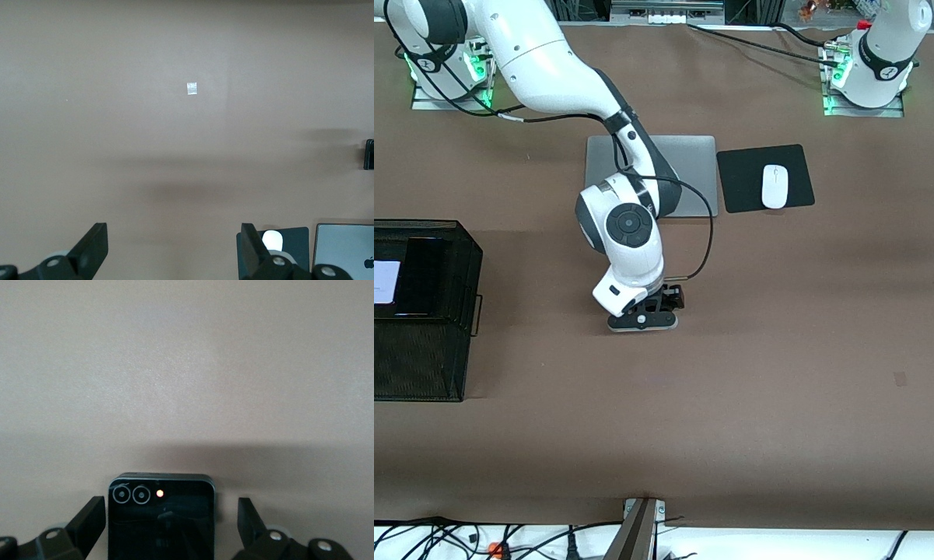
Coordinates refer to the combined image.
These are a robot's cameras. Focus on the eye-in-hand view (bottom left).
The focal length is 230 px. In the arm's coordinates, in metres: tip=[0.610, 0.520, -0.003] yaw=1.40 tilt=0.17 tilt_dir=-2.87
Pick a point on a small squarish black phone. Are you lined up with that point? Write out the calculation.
Small squarish black phone: at (161, 522)
Spot straight below the gripper: (173, 502)
Offset right in the picture ~ -0.006 m
Offset up in the picture ~ -0.007 m
Picture right, in the arm's axes = (cos(yaw), sin(yaw)) = (cos(1.40), sin(1.40)) = (0.170, 0.985)
Picture up, in the arm's axes = (-sin(yaw), cos(yaw)) = (-0.985, 0.170)
Move = offset right * picture right + offset up * picture up = -0.006 * (0.170, 0.985) + (-0.007) * (-0.985, 0.170) = (0.006, -0.007) m
Target = tip + move = (0.610, 0.520) + (0.006, -0.007) = (0.616, 0.513) m
Distance to move = sqrt(0.006**2 + (-0.007)**2) = 0.009 m
Lined up (within 0.02 m)? 0.009 < 0.02, so yes
